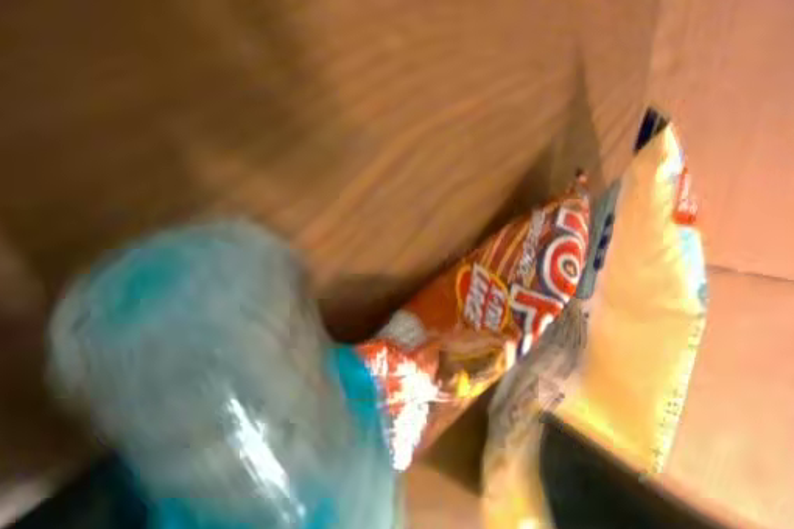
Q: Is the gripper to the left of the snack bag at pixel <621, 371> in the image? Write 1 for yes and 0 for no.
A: 1
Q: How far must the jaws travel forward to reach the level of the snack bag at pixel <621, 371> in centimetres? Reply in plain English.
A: That'd be 11.5 centimeters.
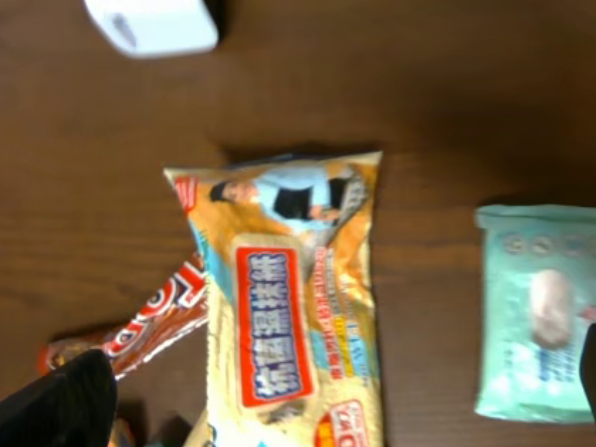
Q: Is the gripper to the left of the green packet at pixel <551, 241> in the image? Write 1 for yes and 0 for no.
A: 1
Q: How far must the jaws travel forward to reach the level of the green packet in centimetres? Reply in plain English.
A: That'd be 16.6 centimeters.
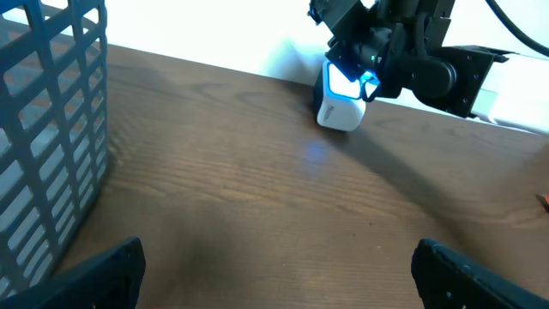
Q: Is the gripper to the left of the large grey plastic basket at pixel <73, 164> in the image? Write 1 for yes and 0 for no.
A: 0
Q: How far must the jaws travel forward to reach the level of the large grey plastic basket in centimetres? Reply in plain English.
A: That'd be 12.0 centimeters.
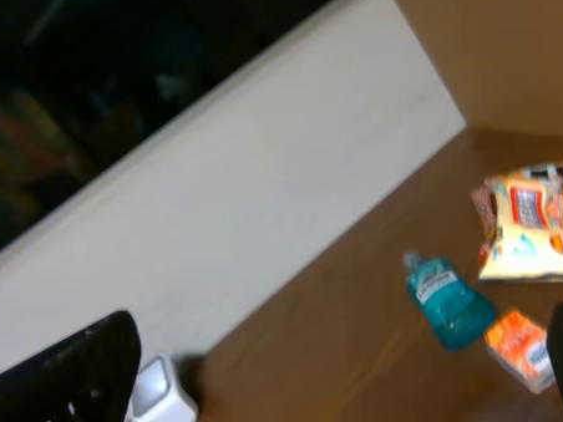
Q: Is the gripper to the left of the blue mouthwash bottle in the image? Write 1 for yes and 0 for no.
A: 1
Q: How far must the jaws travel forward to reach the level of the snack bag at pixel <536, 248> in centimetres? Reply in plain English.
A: That'd be 33.6 centimeters.
